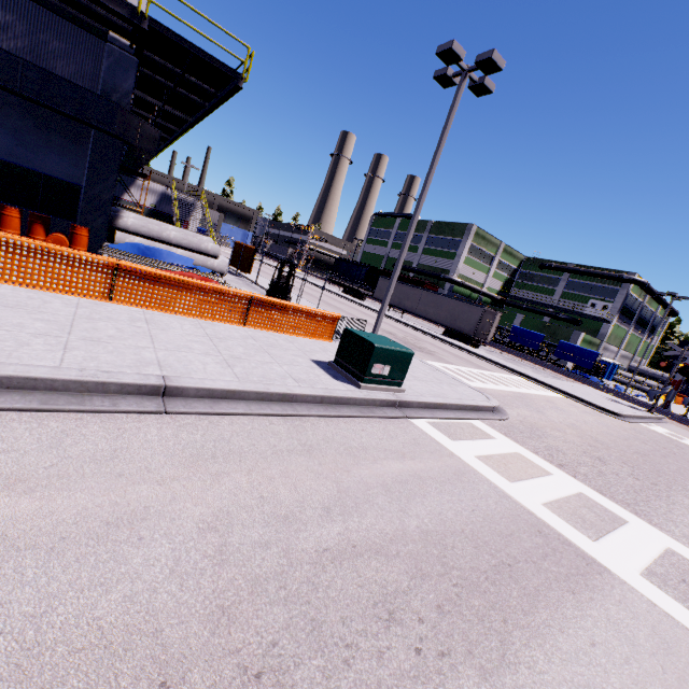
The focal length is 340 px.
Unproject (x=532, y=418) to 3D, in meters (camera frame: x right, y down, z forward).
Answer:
(6.54, 2.57, 11.99)

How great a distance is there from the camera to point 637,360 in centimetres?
6091

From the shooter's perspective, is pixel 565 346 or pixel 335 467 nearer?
pixel 335 467

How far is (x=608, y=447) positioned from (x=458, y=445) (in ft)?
25.5

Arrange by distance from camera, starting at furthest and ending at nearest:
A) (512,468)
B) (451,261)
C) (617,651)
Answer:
(451,261)
(512,468)
(617,651)

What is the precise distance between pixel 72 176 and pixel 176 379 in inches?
508

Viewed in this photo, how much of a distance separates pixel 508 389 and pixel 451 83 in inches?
498

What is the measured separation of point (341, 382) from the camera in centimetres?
798

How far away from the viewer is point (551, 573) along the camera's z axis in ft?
13.9

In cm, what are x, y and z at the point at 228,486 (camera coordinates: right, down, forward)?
(-130, 160, 388)

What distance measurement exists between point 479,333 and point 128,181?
1400 inches

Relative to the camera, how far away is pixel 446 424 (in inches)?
329

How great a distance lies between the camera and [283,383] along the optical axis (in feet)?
22.1

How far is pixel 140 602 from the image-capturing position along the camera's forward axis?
8.05 feet

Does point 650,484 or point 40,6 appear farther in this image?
point 40,6

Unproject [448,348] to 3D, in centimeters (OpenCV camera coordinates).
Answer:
(745, 27, 2470)

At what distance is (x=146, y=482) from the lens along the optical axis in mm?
3541

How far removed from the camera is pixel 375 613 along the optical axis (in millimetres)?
2963

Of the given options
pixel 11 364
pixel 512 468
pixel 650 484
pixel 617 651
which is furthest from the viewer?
pixel 650 484

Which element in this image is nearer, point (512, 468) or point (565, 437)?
point (512, 468)

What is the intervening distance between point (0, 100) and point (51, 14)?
10.9ft

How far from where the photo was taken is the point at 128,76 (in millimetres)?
12805

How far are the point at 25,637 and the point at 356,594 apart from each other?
2313 mm
